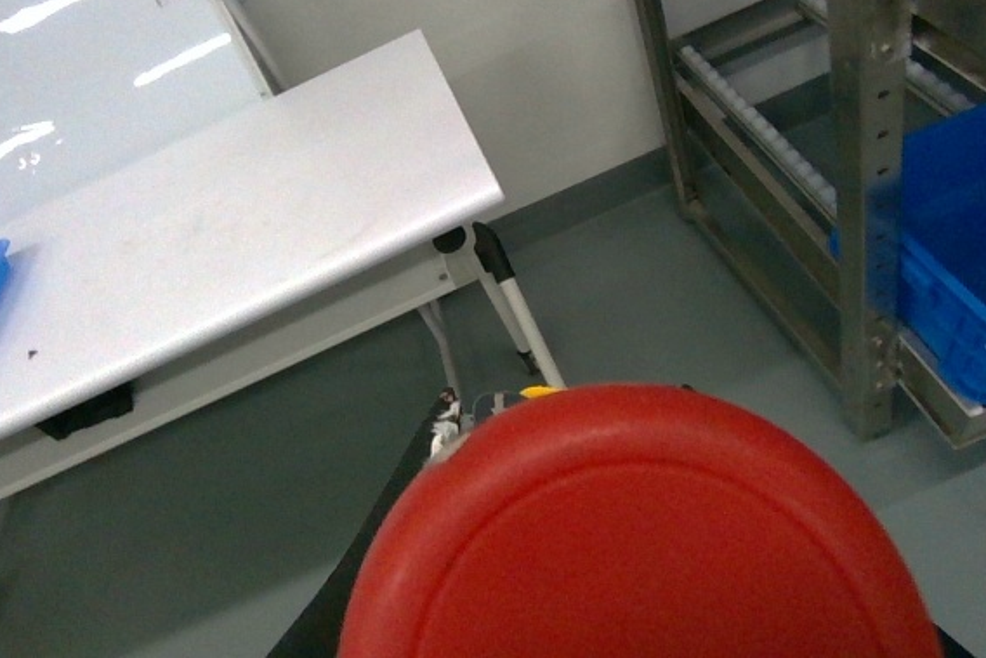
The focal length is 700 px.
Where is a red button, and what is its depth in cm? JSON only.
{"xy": [634, 528], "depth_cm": 6.0}
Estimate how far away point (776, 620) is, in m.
0.062
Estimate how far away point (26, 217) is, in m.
1.035
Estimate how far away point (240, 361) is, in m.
0.880
